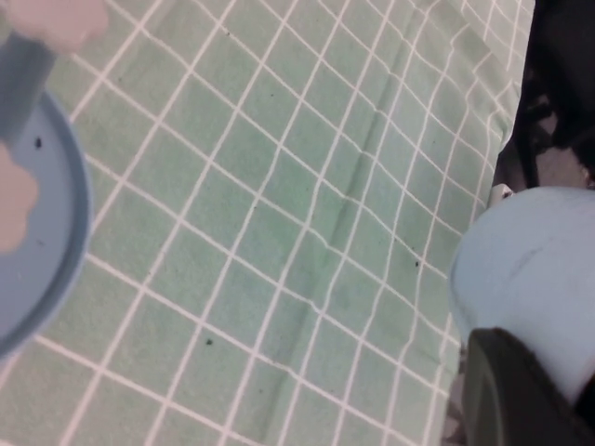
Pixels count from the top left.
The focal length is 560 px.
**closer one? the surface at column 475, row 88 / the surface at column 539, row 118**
The surface at column 475, row 88

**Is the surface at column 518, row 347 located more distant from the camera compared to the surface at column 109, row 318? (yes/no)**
No

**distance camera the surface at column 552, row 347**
~10.3 cm

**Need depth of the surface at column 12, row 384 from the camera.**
~26.3 cm

